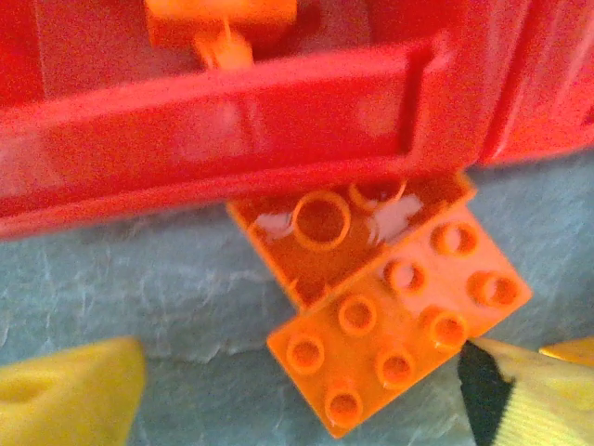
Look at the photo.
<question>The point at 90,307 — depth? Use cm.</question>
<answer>11 centimetres or so.</answer>
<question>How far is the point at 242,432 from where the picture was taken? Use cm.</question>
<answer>The depth is 10 centimetres.</answer>
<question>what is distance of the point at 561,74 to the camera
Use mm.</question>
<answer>Roughly 56 millimetres from the viewpoint.</answer>
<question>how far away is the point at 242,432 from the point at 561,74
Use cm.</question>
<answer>About 11 centimetres apart.</answer>
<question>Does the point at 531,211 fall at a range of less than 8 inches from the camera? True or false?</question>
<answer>true</answer>
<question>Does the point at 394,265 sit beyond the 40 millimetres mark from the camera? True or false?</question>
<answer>true</answer>
